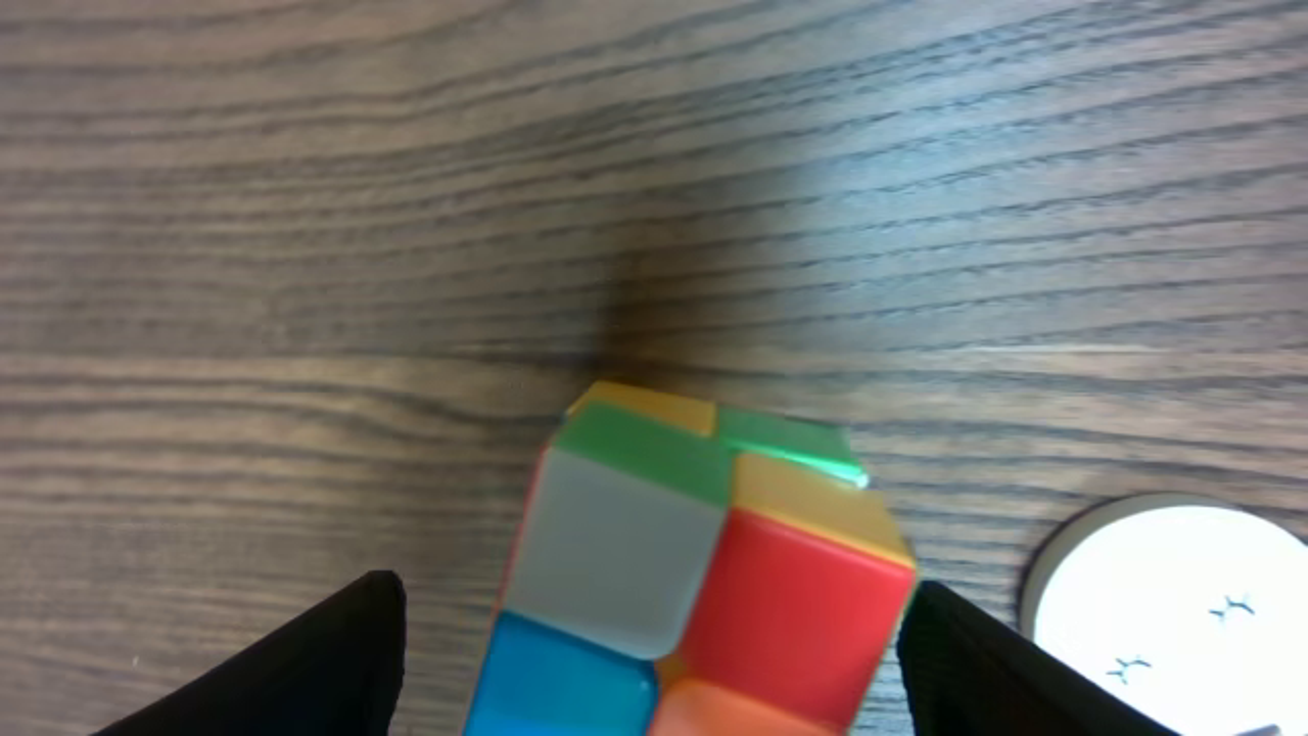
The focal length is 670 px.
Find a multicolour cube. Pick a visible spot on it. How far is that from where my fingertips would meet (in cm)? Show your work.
Where the fingertips would meet: at (650, 605), depth ≈ 9.5 cm
Multicolour cube: at (706, 593), depth ≈ 8.6 cm
Forward = object depth - fingertip depth = 8.6 - 9.5 = -0.9 cm
Right of the fingertips ≈ 0.7 cm
Down from the fingertips ≈ -0.5 cm
Distance = √(forward² + right² + down²) = √((-0.9)² + 0.7² + (-0.5)²) = 1.2 cm
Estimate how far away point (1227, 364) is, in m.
0.117
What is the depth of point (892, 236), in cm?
12.1
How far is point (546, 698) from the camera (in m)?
0.089
